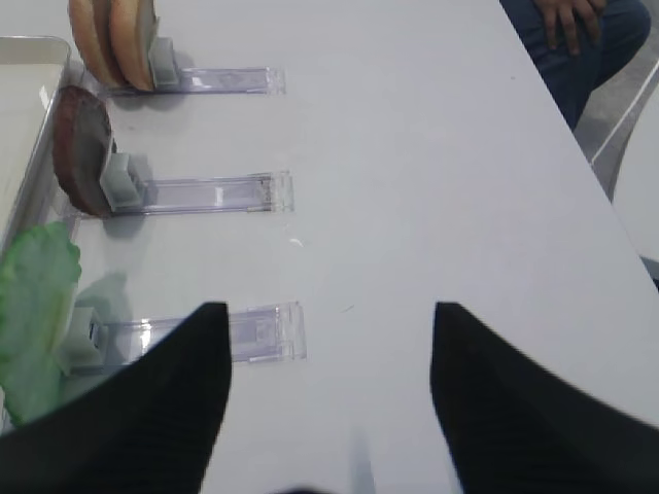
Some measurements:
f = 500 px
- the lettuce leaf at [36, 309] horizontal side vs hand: Left
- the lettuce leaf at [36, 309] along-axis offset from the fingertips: 12.7cm
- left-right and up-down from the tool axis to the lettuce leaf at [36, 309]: Left by 15.3cm, down by 6.7cm
